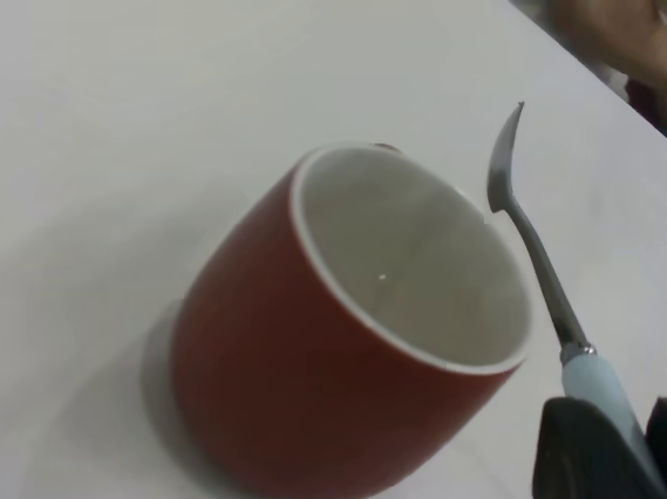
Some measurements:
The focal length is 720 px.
I'm curious how wide the red cup is. Answer: about 10.9 cm
the depth at the red cup? Answer: about 16.3 cm
